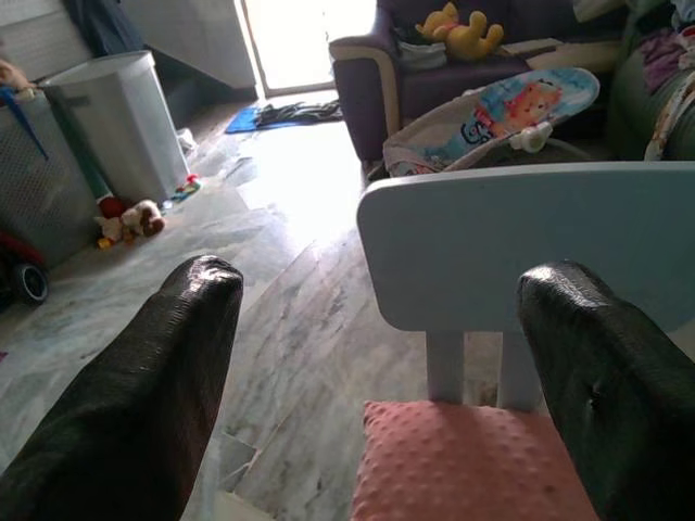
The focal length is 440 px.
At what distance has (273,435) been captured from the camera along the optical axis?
0.96 m

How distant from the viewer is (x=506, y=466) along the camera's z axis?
1.576ft

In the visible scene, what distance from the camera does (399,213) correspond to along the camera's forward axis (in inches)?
18.26

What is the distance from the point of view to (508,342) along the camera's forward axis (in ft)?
1.73

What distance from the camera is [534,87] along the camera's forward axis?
1460 millimetres

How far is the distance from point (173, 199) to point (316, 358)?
1155 millimetres

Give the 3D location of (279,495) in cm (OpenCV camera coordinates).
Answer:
(-14.2, 46.0, 86.6)

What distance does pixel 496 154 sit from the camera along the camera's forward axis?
4.260ft

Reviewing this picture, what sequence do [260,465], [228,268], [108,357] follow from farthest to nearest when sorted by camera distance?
[260,465]
[228,268]
[108,357]

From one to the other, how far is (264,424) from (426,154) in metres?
1.00

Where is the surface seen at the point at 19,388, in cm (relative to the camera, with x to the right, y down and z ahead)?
(-88.9, 34.2, 118.1)

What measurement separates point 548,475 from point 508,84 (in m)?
1.38

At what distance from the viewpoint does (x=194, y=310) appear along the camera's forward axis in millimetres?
77

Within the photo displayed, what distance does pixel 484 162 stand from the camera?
1313 millimetres

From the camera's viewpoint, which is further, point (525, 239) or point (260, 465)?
point (260, 465)

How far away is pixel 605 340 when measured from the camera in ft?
0.23

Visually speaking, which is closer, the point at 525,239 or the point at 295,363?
the point at 525,239

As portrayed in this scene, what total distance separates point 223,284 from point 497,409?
534mm

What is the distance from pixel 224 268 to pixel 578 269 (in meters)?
0.08

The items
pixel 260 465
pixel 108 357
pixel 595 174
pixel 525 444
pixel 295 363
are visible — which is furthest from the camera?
pixel 295 363

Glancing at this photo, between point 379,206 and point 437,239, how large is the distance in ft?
0.23

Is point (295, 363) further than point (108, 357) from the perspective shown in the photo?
Yes

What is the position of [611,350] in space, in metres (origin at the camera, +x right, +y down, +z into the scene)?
(0.040, 0.014, 0.069)
